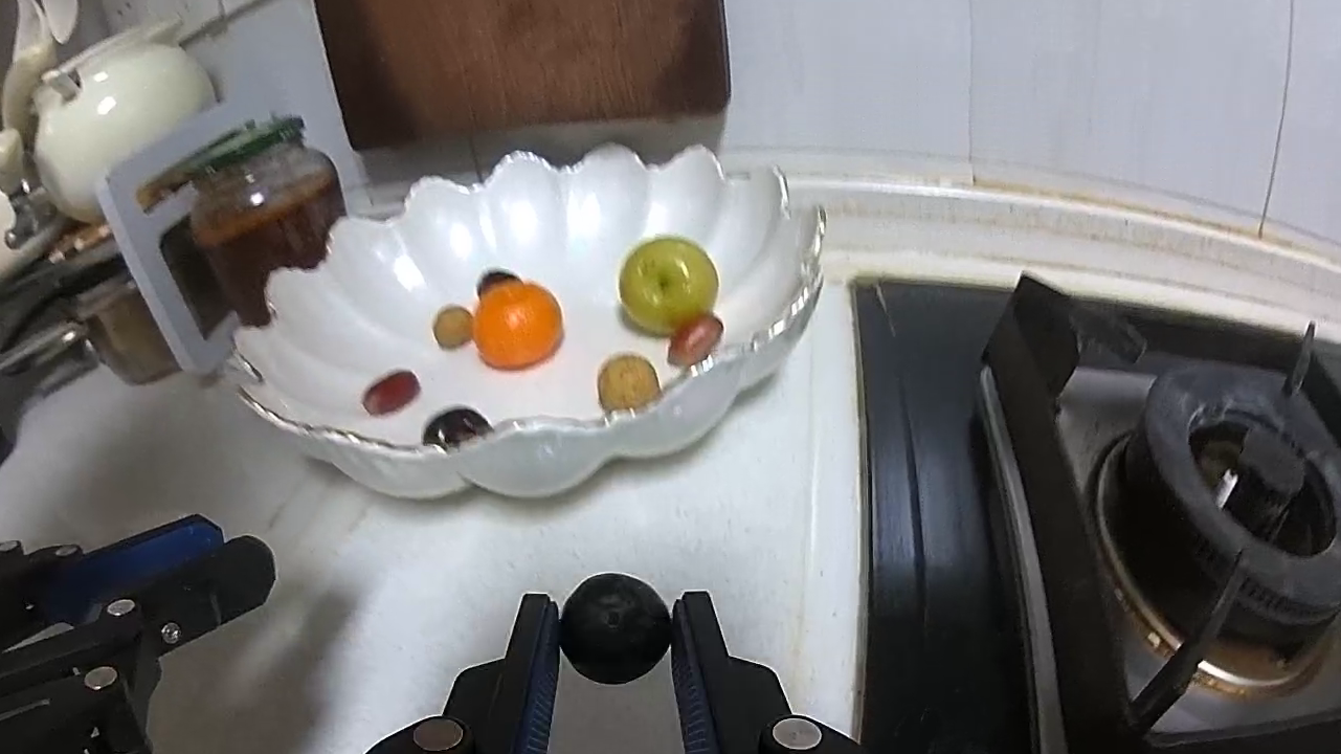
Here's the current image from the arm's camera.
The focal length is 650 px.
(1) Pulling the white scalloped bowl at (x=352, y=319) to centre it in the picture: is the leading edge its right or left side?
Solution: right
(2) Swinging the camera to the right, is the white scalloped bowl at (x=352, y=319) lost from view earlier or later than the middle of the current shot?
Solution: earlier
